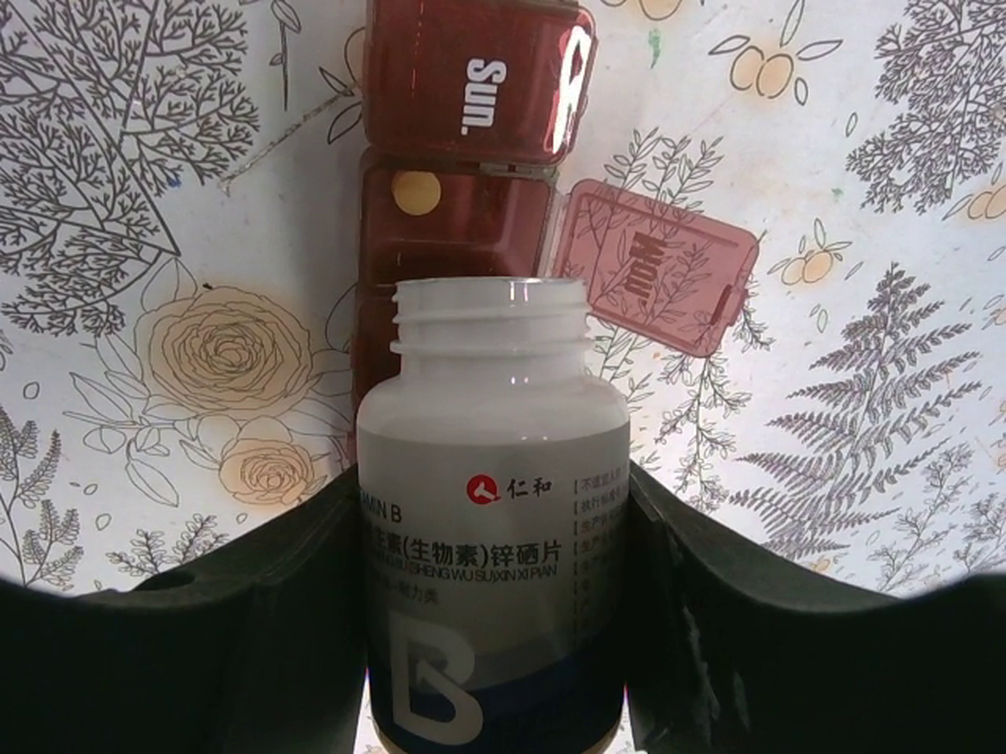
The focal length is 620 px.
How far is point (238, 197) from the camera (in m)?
0.130
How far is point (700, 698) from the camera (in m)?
0.074
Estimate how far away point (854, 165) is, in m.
0.162
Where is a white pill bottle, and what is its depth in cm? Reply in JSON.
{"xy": [494, 451], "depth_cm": 9.2}
